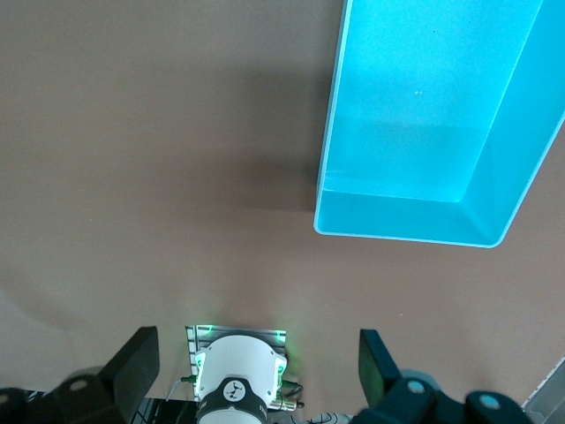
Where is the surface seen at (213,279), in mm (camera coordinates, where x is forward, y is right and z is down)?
(598, -125, 116)

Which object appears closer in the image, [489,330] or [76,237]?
[76,237]

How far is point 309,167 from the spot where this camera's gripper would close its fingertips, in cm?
34.8

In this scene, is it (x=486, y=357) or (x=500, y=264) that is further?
(x=486, y=357)

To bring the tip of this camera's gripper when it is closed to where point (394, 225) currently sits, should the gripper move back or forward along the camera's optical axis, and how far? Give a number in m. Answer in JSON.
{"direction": "forward", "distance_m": 0.280}

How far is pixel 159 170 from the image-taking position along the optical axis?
1.619 feet

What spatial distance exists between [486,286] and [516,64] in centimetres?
36.6

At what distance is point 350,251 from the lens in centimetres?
55.9

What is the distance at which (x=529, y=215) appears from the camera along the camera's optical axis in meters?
0.518

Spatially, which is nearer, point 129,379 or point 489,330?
point 129,379

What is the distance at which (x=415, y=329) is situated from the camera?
0.651 meters

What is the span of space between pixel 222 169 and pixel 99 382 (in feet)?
1.312

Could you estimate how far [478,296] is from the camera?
0.604 meters

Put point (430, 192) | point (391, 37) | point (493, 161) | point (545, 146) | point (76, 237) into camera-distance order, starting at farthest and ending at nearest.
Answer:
1. point (76, 237)
2. point (430, 192)
3. point (493, 161)
4. point (391, 37)
5. point (545, 146)

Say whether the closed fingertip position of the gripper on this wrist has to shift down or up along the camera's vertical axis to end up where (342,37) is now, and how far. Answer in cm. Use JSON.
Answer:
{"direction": "up", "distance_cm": 22.8}

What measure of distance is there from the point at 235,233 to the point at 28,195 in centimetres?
32.0

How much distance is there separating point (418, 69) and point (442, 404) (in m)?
0.407

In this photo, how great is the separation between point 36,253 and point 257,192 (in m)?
0.401

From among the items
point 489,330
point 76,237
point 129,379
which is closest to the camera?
point 129,379

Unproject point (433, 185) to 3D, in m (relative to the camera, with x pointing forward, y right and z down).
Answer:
(0.493, 0.215, -0.040)

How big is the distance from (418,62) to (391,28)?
5.3cm

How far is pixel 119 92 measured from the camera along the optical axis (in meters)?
0.438

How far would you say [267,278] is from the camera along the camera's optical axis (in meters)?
0.594

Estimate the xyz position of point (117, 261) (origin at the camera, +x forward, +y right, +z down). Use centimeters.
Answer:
(58.1, -28.5, 8.1)

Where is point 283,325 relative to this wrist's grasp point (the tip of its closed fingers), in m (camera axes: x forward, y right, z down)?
(0.490, 0.009, 0.155)

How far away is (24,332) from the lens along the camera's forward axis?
681mm

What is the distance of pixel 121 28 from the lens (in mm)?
400
